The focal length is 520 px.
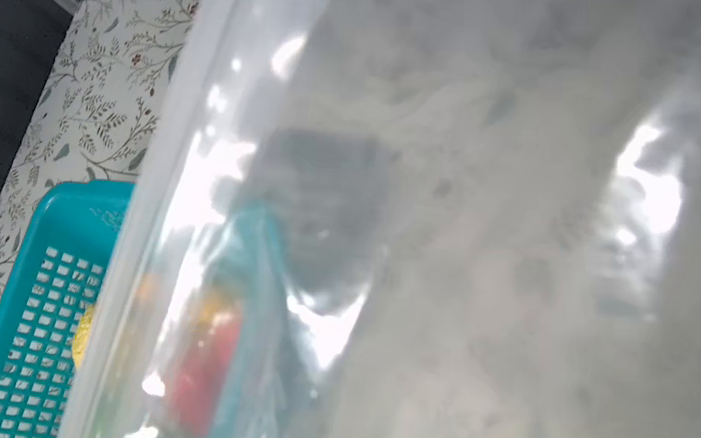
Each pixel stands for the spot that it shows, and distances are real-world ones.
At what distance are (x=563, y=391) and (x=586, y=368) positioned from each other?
17 mm

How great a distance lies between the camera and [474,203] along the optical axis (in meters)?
0.361

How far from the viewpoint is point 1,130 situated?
690 mm

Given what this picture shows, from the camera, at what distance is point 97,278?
1.465 feet

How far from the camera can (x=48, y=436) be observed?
0.411 meters

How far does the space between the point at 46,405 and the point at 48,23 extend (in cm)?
55.0

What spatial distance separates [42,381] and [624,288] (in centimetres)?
43.6

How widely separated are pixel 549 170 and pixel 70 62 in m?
0.625

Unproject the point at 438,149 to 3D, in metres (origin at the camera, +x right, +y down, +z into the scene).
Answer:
(0.059, -0.044, 0.388)

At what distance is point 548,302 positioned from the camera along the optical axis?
318mm

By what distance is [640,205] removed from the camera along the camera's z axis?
31.8 centimetres

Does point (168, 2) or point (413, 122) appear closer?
point (413, 122)

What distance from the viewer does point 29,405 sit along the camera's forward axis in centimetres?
39.9

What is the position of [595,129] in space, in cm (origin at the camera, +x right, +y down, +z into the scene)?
(14.6, -4.9, 34.5)

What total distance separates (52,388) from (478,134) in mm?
395

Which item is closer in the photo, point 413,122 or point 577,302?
point 577,302

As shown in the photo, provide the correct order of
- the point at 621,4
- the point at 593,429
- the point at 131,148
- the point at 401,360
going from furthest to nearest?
the point at 131,148
the point at 621,4
the point at 401,360
the point at 593,429

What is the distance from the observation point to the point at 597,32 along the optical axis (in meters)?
0.369

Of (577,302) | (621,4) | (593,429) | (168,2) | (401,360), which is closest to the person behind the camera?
(593,429)

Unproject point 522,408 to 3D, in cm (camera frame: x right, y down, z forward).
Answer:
(9.6, 10.2, 30.1)

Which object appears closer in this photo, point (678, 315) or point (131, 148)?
point (678, 315)

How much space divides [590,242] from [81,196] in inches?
14.08

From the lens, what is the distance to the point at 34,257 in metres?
0.405
